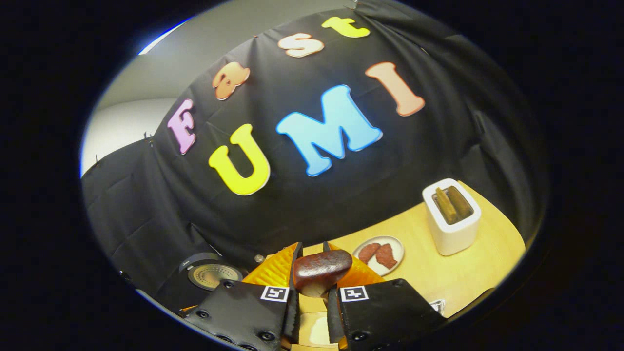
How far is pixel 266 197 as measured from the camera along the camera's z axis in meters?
0.710

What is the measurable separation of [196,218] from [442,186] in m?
1.313

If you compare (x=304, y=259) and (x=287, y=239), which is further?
(x=287, y=239)

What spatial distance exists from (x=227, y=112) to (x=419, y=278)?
1036 millimetres

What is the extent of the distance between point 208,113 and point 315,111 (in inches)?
21.92

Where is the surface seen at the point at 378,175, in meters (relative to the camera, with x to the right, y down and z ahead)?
(0.273, -0.016, 0.622)

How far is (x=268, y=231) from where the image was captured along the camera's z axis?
78.0 centimetres

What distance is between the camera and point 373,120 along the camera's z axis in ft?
1.831

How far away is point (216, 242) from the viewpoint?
2.797ft

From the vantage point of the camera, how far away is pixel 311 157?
0.632 m

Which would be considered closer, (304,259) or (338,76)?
(304,259)

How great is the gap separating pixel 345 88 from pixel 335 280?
2.221 ft

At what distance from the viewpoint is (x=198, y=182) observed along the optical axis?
0.725 metres

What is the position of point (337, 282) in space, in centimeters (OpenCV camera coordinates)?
(1.4, 7.1, 7.3)

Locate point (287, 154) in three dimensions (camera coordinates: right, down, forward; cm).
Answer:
(-10.7, -11.5, 63.7)

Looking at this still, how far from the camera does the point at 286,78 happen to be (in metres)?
0.536

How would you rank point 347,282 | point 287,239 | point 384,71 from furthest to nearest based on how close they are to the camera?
point 287,239, point 384,71, point 347,282

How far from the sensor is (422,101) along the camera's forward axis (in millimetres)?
495

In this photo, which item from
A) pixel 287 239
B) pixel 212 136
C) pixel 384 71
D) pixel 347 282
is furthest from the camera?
pixel 287 239

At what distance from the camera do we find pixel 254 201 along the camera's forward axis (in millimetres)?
723

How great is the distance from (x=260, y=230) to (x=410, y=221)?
0.743m

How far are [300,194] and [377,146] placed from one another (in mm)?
407
